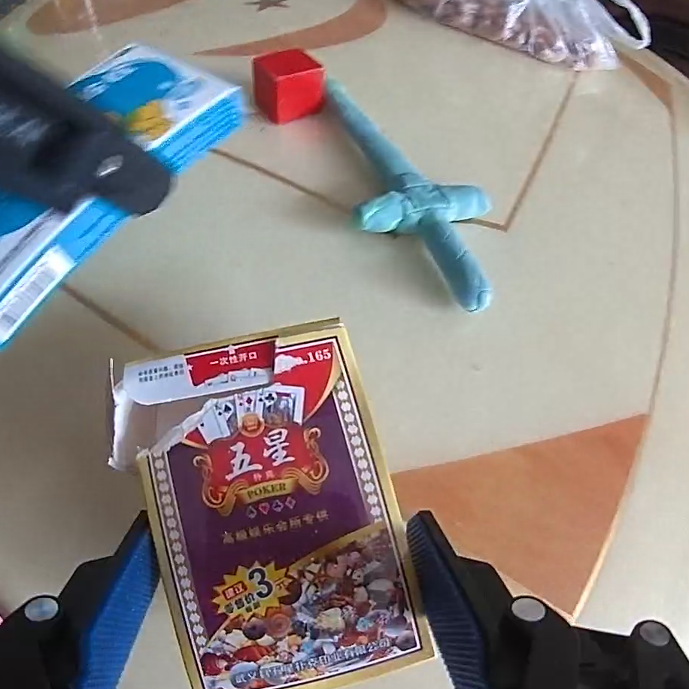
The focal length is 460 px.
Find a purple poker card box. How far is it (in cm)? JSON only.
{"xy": [280, 518], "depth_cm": 10.3}
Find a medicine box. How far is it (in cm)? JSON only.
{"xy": [50, 225], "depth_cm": 11.0}
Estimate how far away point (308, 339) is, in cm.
11.7
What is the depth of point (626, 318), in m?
0.174
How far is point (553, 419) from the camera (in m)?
0.158
